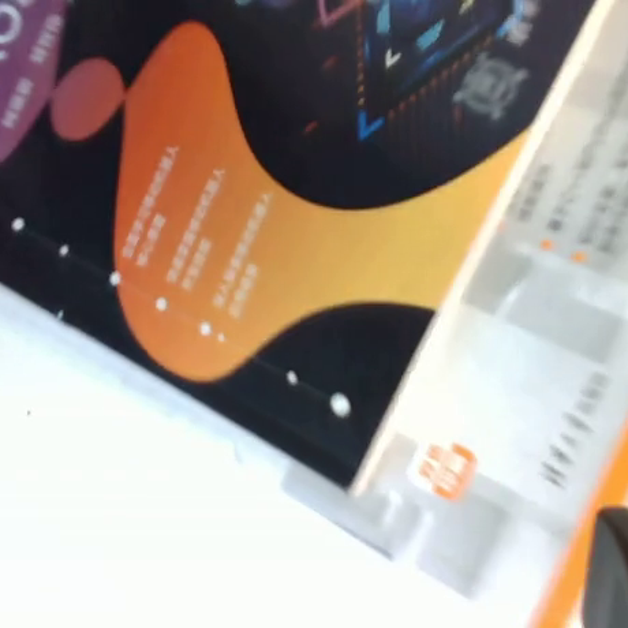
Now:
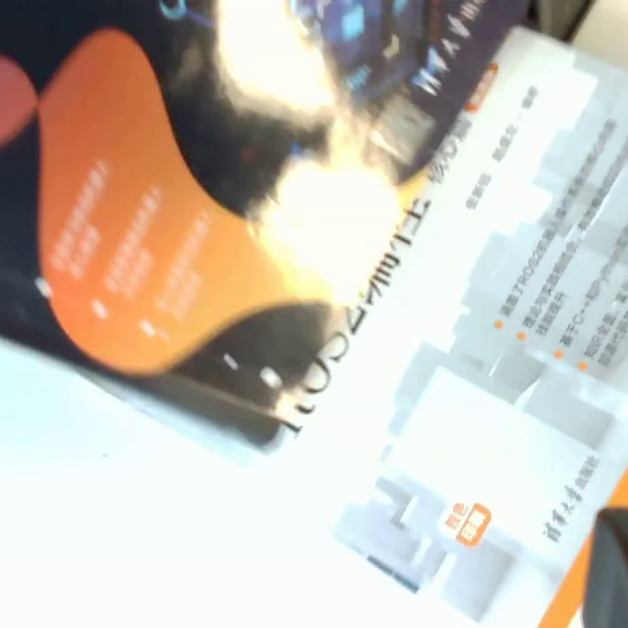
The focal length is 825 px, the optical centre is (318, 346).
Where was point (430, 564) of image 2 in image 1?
[403, 525]
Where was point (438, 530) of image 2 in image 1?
[409, 480]
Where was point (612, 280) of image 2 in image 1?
[608, 143]
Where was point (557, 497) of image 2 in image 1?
[555, 428]
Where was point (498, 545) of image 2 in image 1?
[484, 495]
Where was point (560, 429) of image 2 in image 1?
[553, 342]
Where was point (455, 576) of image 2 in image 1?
[434, 537]
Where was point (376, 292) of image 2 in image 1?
hidden
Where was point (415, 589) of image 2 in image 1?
[389, 556]
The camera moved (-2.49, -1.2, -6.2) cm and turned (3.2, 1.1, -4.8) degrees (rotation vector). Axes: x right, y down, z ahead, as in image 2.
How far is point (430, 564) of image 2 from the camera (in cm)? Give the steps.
Match in image 1: (403, 525)
Lens distortion: small
With the camera's turn undone = (403, 525) rotated by (-3.2, -1.1, 4.8) degrees = (371, 579)
Parallax in x = 371 − 430 = -59 px
Pixels from centre = 371 − 318 = 53 px
Depth = (focal length × move right − pixels from centre × move ahead) / parallax = (825 × (-2.49) − 53 × (-6.2)) / (-59) = (-2054.25 − (-328.6)) / (-59) = -1725.65 / (-59) = 29.2 cm
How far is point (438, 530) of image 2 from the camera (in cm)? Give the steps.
Match in image 1: (409, 480)
Lens distortion: small
With the camera's turn undone = (409, 480) rotated by (-3.2, -1.1, 4.8) degrees = (380, 534)
Parallax in x = 380 − 438 = -58 px
Pixels from centre = 380 − 318 = 62 px
Depth = (focal length × move right − pixels from centre × move ahead) / parallax = (825 × (-2.49) − 62 × (-6.2)) / (-58) = (-2054.25 − (-384.4)) / (-58) = -1669.85 / (-58) = 28.8 cm
